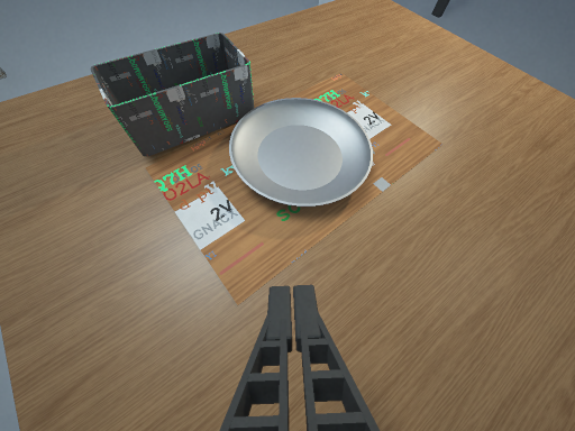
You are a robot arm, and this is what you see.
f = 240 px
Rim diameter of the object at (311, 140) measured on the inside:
0.182 m
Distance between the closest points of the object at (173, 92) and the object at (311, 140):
0.012 m
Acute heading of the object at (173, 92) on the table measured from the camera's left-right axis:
33 deg
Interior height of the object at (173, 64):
0.074 m
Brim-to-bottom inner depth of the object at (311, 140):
0.020 m
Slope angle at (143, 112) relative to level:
90 deg
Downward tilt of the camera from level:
62 deg
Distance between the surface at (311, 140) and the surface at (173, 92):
0.184 m
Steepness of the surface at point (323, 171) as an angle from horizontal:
0 deg
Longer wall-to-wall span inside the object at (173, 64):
0.167 m
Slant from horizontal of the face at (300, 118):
23 deg
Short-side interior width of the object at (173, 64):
0.081 m
